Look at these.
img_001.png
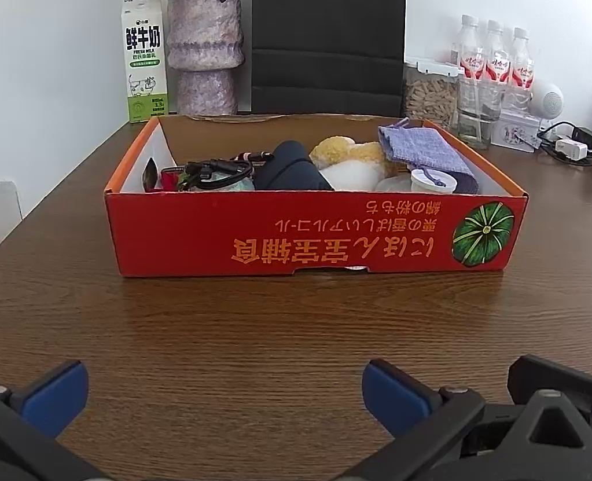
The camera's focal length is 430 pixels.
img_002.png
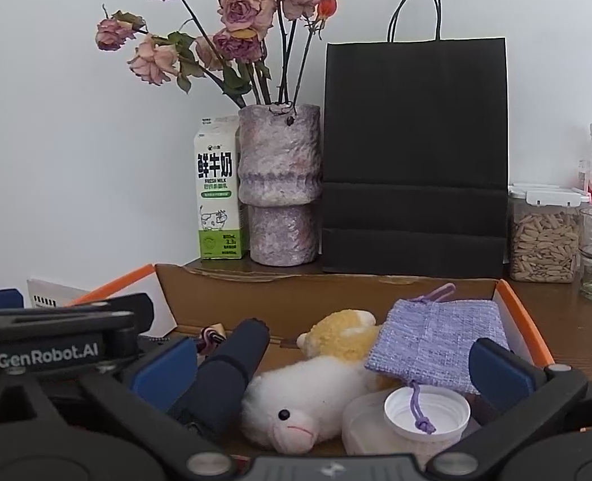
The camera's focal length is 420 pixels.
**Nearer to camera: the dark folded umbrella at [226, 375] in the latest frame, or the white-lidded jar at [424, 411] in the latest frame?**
the white-lidded jar

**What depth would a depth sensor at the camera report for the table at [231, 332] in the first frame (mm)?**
~270 mm

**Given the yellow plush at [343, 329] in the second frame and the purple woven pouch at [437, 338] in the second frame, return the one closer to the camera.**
the purple woven pouch

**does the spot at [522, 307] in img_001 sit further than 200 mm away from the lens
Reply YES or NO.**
YES

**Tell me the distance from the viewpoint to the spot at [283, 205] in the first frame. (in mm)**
~290 mm

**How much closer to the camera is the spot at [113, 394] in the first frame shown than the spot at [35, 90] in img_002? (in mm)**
721 mm

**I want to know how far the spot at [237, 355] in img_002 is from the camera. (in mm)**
~239 mm

